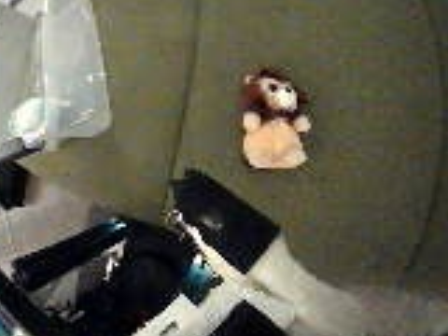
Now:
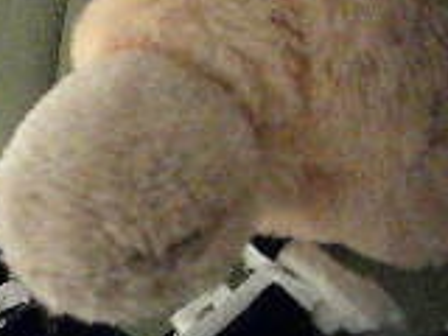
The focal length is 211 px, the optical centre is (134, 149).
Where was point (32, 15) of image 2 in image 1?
[167, 93]
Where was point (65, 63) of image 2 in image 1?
[193, 121]
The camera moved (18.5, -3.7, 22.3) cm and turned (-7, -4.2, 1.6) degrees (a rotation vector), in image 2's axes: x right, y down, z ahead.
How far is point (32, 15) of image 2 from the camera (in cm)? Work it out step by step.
In image 1: (167, 93)
Lens distortion: too large to triangulate
Depth: about 16.2 cm
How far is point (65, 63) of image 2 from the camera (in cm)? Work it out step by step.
In image 1: (193, 121)
Lens distortion: too large to triangulate
Depth: about 14.4 cm
